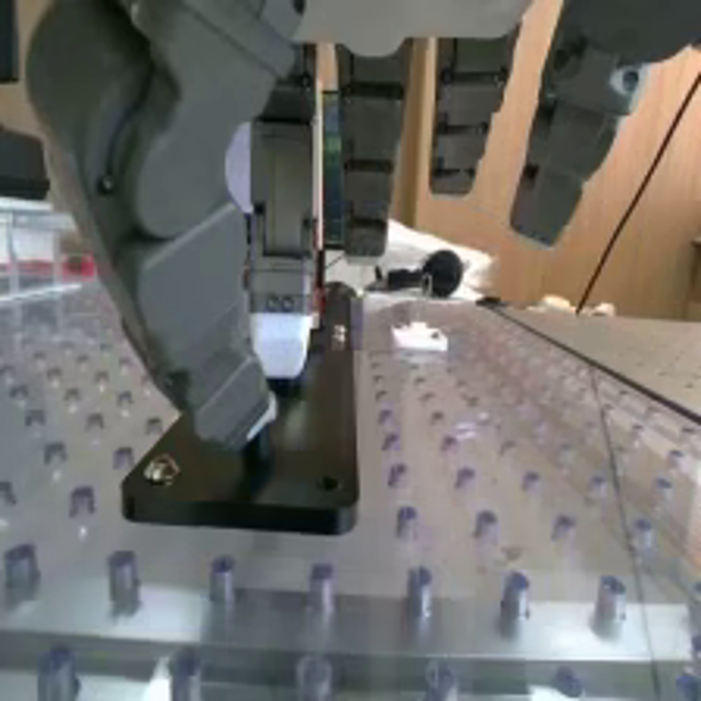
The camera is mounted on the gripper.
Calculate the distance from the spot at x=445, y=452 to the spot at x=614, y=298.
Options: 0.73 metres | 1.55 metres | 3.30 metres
3.30 metres

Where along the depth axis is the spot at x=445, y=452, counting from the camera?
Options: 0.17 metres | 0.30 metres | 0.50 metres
0.17 metres

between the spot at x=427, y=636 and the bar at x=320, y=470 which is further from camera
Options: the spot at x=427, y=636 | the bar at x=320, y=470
the bar at x=320, y=470

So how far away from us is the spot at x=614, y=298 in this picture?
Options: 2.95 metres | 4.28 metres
2.95 metres

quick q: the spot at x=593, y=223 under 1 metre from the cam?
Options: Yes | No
No

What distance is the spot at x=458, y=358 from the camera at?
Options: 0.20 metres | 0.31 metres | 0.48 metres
0.31 metres

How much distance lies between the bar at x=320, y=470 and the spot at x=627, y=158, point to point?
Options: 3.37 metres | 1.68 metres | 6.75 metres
3.37 metres

